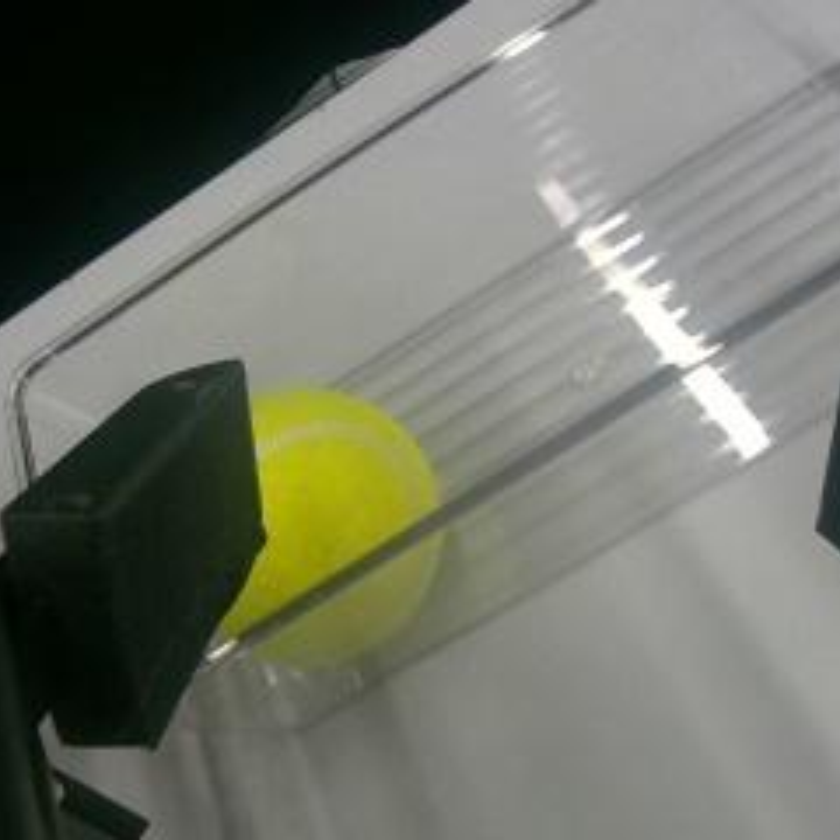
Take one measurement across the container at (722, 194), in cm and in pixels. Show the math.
True size ≈ 13.3 cm
Opposite edges: (504, 51), (754, 457)
Apparent size = √((754 - 504)² + (457 - 51)²) = 477 px
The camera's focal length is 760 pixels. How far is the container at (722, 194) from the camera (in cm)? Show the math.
Depth = focal length × true size / apparent size = 760 × 13.3 / 477 = 21.2 cm
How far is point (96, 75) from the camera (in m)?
1.060
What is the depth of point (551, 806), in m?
0.183
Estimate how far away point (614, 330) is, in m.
0.226
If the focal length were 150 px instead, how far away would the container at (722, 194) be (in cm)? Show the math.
Depth = focal length × true size / apparent size = 150 × 13.3 / 477 = 4.2 cm
